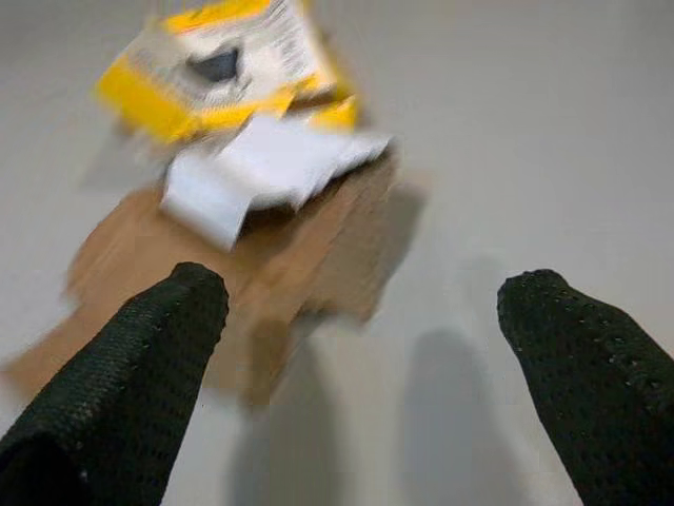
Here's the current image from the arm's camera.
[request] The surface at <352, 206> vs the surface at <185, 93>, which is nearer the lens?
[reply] the surface at <352, 206>
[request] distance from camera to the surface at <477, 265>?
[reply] 15.5 cm
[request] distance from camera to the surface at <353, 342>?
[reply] 13.5 cm
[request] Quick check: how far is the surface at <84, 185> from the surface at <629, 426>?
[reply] 23.1 cm
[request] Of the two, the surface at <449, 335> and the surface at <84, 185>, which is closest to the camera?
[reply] the surface at <449, 335>
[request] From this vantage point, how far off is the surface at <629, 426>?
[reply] 6.1 cm
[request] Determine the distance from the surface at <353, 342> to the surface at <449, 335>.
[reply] 3.0 cm
